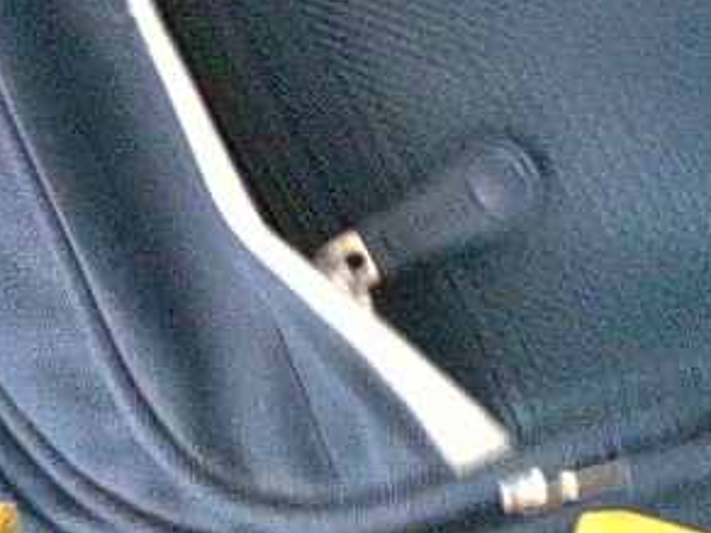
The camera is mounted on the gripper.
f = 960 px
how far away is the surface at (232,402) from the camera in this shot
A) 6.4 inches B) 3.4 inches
A
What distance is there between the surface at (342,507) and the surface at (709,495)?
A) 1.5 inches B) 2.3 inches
B
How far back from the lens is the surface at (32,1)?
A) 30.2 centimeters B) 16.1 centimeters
B
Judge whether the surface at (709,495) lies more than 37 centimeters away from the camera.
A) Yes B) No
B
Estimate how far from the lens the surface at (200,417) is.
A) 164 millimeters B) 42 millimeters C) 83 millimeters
A
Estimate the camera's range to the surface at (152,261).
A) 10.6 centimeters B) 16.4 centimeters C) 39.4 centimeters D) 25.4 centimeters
B
